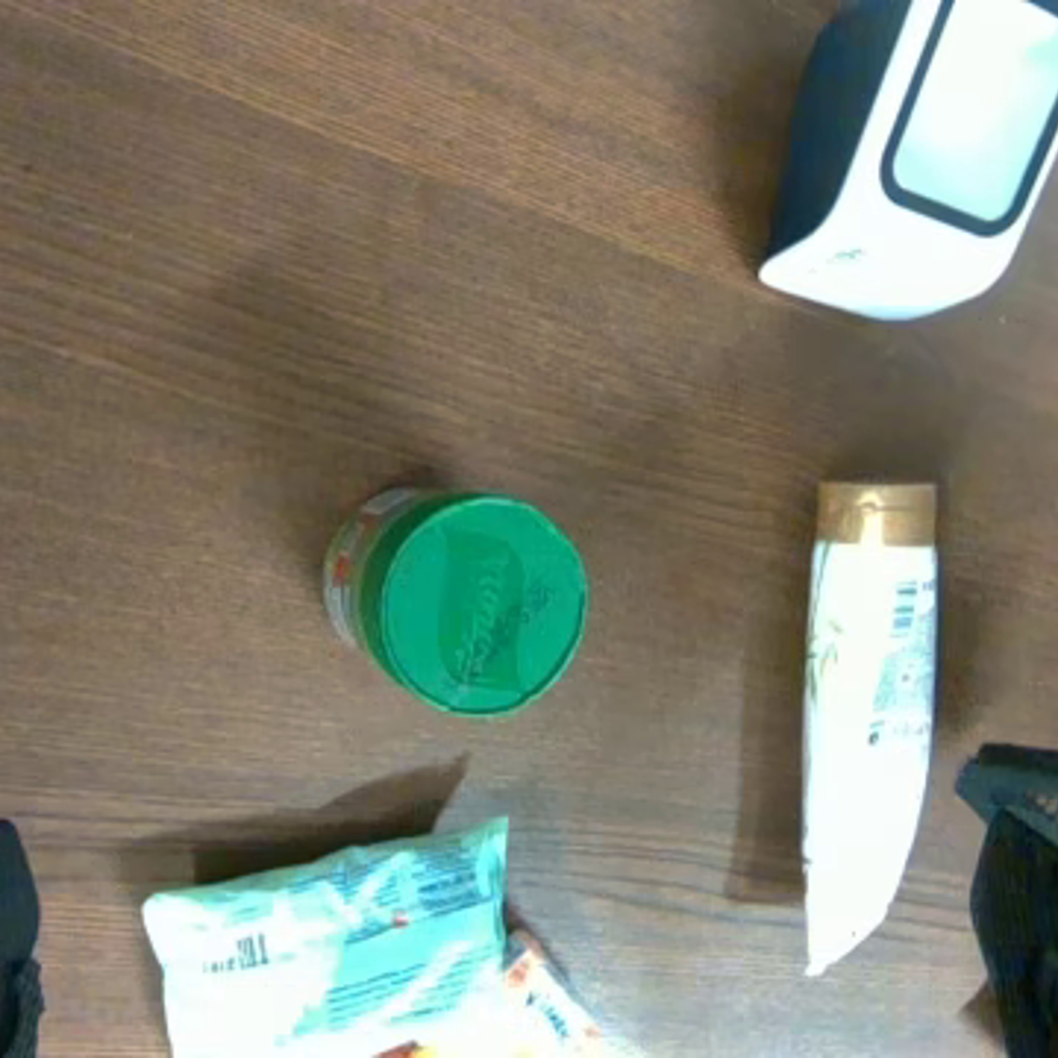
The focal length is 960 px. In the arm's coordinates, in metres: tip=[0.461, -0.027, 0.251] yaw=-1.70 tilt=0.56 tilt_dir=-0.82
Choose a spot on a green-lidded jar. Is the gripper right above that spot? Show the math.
Green-lidded jar: at (454, 562)
Where the gripper would land: (233, 602)
Gap right in the picture ≈ 0.054 m
Gap up in the picture ≈ 0.018 m
Picture right, in the arm's axes = (cos(yaw), sin(yaw)) = (cos(-1.70), sin(-1.70)) = (-0.129, -0.992)
Picture up, in the arm's axes = (-sin(yaw), cos(yaw)) = (0.992, -0.129)
Move = gap right · picture right + gap up · picture up = 0.054 · (-0.129, -0.992) + 0.018 · (0.992, -0.129) = (0.011, -0.056) m
New position = tip + move = (0.461, -0.027) + (0.011, -0.056) = (0.472, -0.083) m
Distance to move = √(0.011² + (-0.056)²) = 0.057 m
Lined up (within 0.02 m)? 0.057 ≥ 0.02, so no
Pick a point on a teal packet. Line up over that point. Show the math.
Teal packet: at (321, 956)
Where the gripper would land: (233, 602)
Gap right in the picture ≈ 0.027 m
Gap up in the picture ≈ -0.121 m
Picture right, in the arm's axes = (cos(yaw), sin(yaw)) = (cos(-1.70), sin(-1.70)) = (-0.129, -0.992)
Picture up, in the arm's axes = (-sin(yaw), cos(yaw)) = (0.992, -0.129)
Move = gap right · picture right + gap up · picture up = 0.027 · (-0.129, -0.992) + (-0.121) · (0.992, -0.129) = (-0.124, -0.011) m
New position = tip + move = (0.461, -0.027) + (-0.124, -0.011) = (0.337, -0.038) m
Distance to move = √((-0.124)² + (-0.011)²) = 0.124 m
Lined up before moving (within 0.02 m)? 0.124 ≥ 0.02, so no
